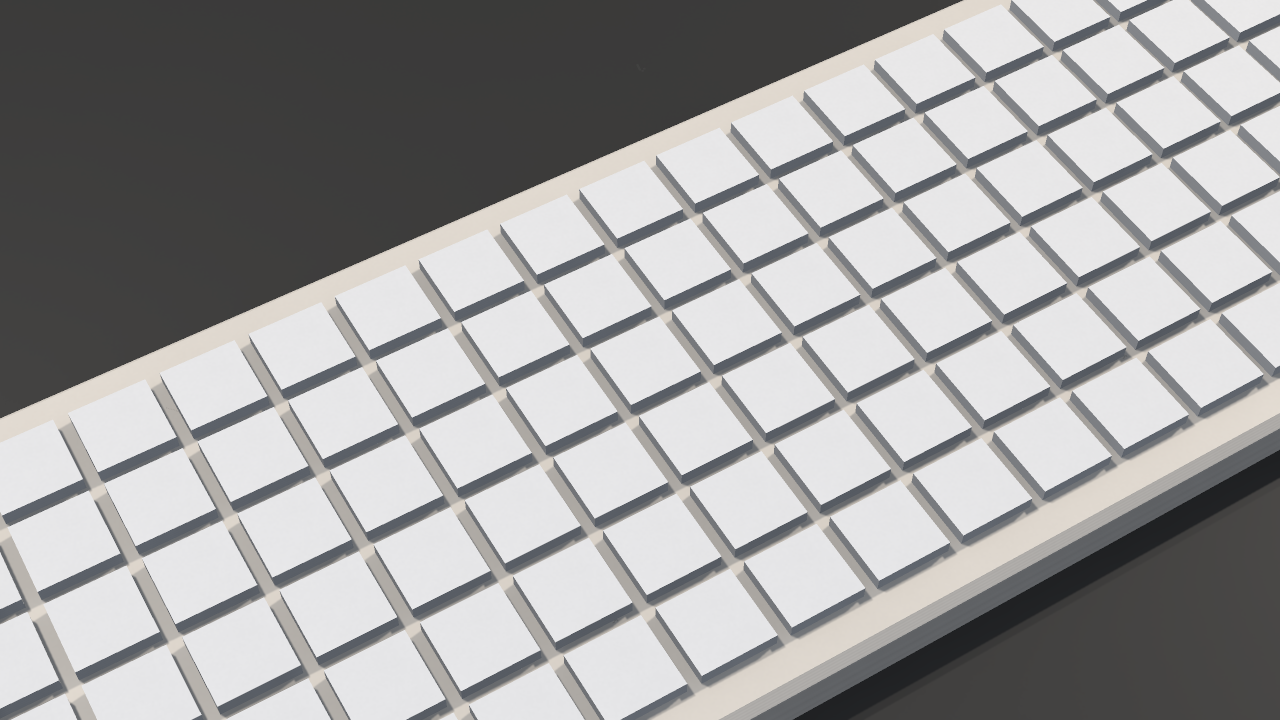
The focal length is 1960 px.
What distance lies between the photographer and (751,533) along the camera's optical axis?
0.363 m

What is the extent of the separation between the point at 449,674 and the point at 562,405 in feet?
0.199

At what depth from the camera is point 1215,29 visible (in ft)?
1.453

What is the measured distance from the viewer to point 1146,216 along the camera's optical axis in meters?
0.409

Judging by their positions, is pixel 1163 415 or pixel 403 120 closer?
pixel 1163 415

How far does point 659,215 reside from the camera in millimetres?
410

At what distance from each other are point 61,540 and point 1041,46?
0.236 metres

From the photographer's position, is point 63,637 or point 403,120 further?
point 403,120

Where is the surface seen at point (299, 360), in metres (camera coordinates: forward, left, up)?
(0.387, 0.067, 0.000)

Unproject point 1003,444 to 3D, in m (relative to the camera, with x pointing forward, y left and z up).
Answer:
(0.375, -0.070, -0.016)

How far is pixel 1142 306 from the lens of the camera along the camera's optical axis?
1.296 ft

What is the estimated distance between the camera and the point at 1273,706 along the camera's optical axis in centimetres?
36.0

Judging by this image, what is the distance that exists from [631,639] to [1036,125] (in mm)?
154

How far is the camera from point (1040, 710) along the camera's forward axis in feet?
1.181

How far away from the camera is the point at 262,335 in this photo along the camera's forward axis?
15.38 inches

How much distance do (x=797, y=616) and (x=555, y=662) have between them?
4.4 centimetres

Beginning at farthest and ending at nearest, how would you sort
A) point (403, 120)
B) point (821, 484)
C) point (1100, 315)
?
point (403, 120)
point (1100, 315)
point (821, 484)
